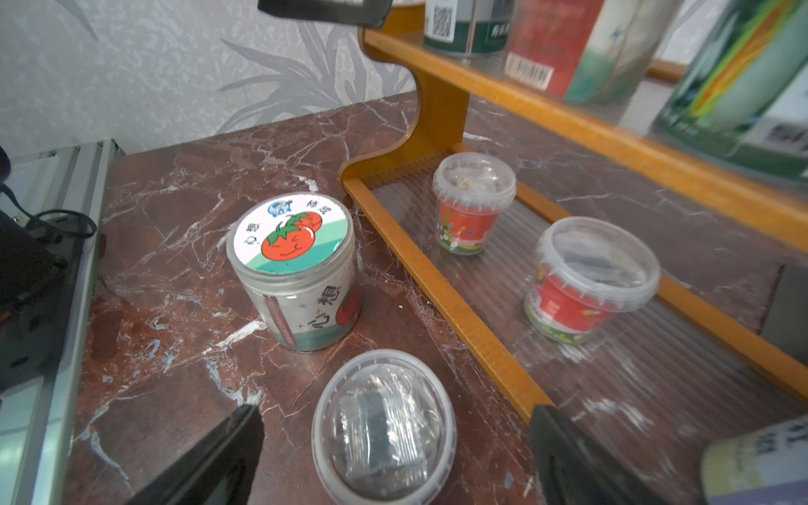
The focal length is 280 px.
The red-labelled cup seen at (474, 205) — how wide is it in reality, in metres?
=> 0.059 m.
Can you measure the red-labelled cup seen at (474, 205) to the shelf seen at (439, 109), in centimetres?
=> 18.8 cm.
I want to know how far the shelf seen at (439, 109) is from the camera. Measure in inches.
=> 14.1 in.
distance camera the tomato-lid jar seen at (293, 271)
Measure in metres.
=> 0.170 m.
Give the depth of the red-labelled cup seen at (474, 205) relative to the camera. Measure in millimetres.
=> 227 mm.
